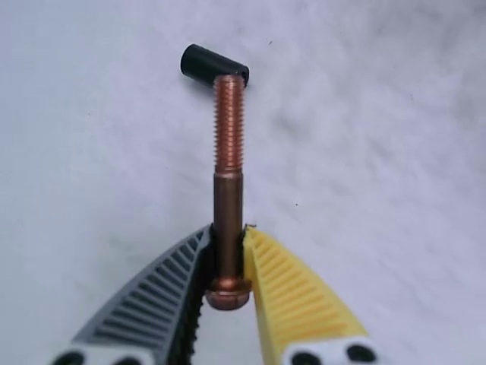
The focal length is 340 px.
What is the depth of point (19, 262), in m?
0.249
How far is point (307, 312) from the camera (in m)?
0.089
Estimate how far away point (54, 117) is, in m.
0.240
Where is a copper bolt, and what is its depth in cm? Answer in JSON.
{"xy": [228, 293], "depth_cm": 11.9}
